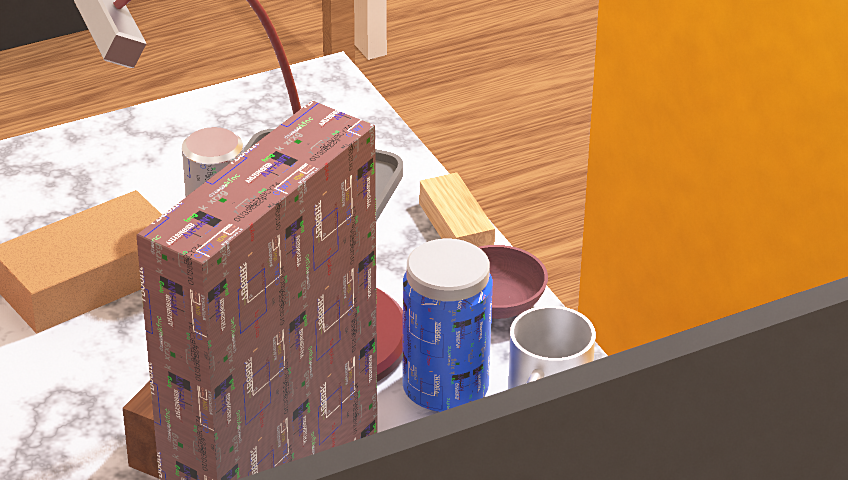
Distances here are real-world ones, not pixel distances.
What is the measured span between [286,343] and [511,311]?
0.34m

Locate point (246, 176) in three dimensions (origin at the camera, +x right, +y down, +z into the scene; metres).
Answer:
(-0.124, -0.044, 1.477)

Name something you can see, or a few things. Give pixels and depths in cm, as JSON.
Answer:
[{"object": "jar", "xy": [446, 324], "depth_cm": 169.0}]

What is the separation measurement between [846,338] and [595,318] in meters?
1.19

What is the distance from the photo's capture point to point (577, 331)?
173.7cm

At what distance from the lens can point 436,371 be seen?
5.647ft

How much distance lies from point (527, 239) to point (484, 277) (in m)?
1.67

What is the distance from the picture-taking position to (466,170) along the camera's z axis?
349.7 centimetres

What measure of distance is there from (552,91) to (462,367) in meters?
2.01

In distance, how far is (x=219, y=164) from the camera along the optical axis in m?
1.81

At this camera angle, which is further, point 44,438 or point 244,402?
point 44,438

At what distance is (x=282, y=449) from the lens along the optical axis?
1.59 meters

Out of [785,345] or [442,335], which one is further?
[442,335]

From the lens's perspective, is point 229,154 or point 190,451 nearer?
point 190,451

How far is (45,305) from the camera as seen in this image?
181.9 cm

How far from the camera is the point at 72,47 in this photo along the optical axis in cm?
378.6

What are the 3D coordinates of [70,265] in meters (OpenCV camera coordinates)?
(-0.306, 0.022, 1.835)

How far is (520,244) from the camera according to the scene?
3.34 metres
